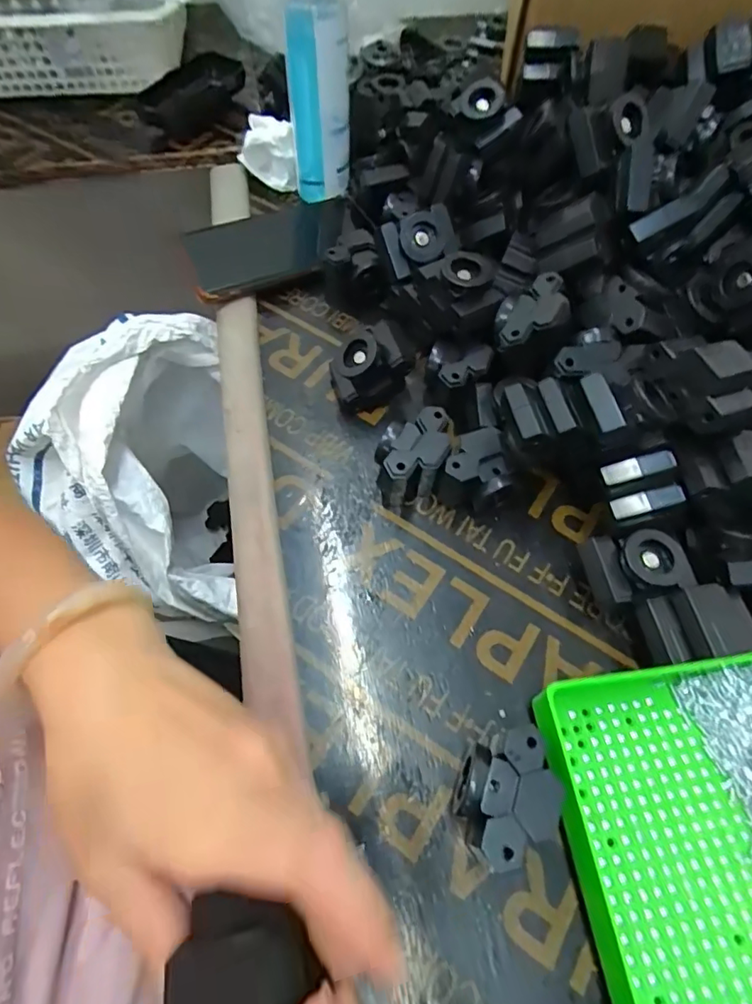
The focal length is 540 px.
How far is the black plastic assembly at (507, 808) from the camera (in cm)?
24.9
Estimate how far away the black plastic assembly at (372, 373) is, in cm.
36.5
